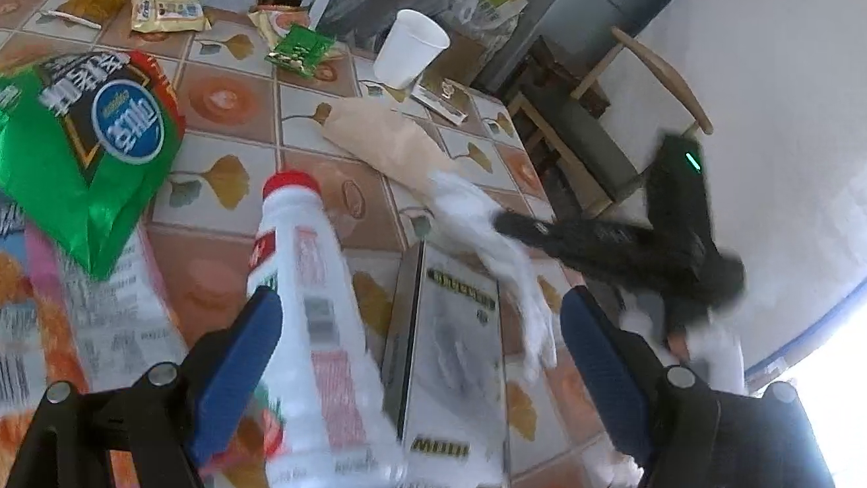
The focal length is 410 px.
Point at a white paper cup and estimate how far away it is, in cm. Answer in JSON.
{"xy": [414, 40], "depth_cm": 44.9}
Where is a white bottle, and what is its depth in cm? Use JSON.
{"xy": [330, 442], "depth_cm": 13.8}
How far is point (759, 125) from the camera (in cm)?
106.1
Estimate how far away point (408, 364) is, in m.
0.22
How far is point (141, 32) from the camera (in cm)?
32.3
